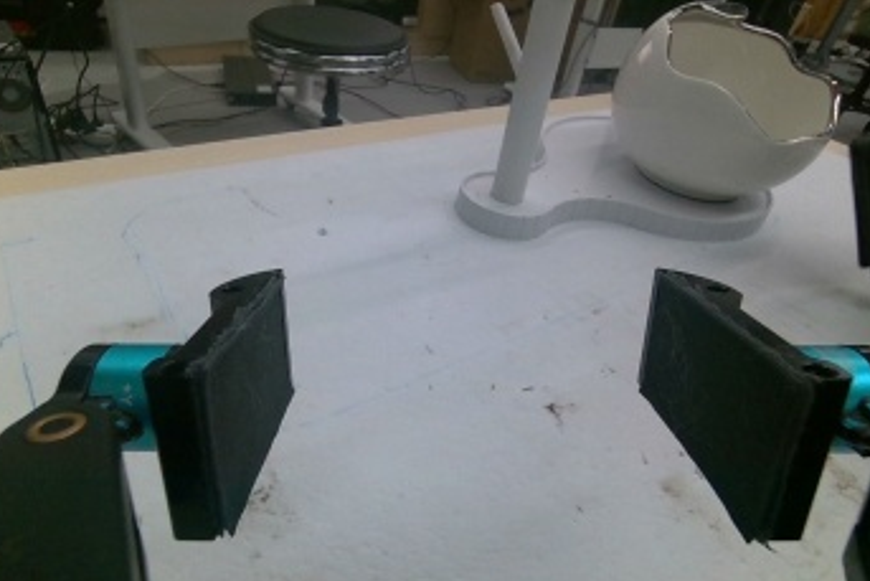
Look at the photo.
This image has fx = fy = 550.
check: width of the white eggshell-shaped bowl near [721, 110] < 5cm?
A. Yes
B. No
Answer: B.
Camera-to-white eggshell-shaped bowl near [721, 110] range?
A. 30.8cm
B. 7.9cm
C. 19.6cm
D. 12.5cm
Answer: A.
